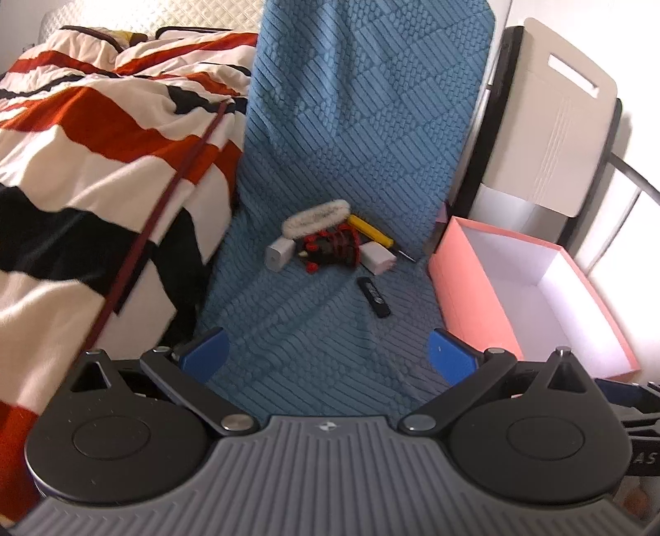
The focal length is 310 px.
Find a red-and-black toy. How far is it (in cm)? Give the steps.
Pixel: (338, 246)
Edge pixels: (298, 252), (359, 244)
Size in pixels = sqrt((359 - 298)^2 + (252 - 244)^2) = 62 px
True size ≈ 10.6 cm
Distance from the camera = focal length * true size / size in pixels = 310 * 10.6 / 62 = 53.0 cm
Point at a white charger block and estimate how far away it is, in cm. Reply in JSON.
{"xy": [376, 257], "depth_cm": 54.8}
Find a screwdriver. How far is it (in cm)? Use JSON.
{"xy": [370, 231], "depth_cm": 57.8}
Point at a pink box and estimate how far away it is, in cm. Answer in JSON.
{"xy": [512, 291], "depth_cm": 60.5}
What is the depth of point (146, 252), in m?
0.287
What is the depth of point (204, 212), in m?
0.443
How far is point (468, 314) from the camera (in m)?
0.419
